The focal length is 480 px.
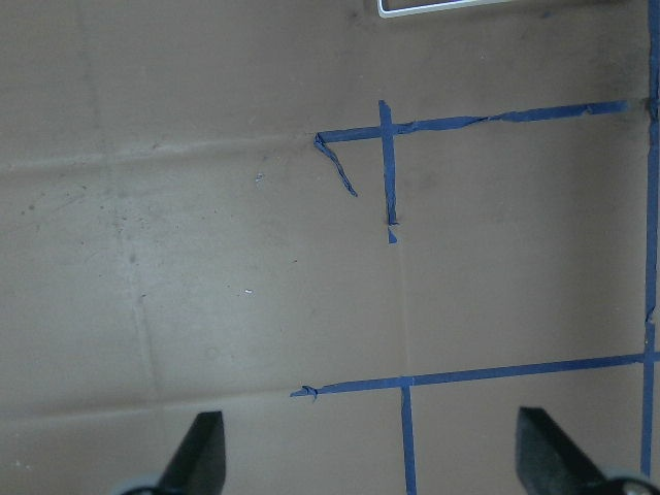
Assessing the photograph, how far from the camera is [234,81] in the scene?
0.421 meters

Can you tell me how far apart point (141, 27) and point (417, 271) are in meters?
0.326

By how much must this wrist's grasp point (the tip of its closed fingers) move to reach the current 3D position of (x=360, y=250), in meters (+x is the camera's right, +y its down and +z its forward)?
(0.015, -0.055, 0.289)

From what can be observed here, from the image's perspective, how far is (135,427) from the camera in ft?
1.578

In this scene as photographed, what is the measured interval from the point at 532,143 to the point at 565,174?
0.042 m

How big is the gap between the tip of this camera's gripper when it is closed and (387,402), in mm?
333

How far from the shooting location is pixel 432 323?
0.461 meters

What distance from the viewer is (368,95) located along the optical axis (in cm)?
42.3

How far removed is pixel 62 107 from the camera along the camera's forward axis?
1.392ft

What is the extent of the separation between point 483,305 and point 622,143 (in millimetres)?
192

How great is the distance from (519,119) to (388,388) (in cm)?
28.1

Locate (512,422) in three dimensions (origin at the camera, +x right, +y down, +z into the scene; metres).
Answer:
(0.180, 0.175, 0.480)

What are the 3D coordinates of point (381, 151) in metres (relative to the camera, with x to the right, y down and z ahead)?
(0.044, -0.087, 0.432)

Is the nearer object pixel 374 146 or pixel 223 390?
pixel 374 146

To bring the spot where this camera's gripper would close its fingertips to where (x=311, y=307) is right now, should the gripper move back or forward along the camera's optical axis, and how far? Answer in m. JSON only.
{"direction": "forward", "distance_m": 0.298}

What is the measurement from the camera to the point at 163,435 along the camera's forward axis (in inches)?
19.00

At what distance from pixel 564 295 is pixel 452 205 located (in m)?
0.140

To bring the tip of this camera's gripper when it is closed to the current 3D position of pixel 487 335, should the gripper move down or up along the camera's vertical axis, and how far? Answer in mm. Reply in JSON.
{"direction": "down", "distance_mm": 28}

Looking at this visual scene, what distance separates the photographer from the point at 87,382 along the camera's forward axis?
1.549 feet

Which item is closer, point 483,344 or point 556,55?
point 556,55

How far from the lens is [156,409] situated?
0.478 m

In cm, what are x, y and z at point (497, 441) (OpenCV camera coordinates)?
(16.7, 19.6, 48.4)

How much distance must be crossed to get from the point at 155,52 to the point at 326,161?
0.176 meters

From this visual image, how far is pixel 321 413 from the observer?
0.478 metres
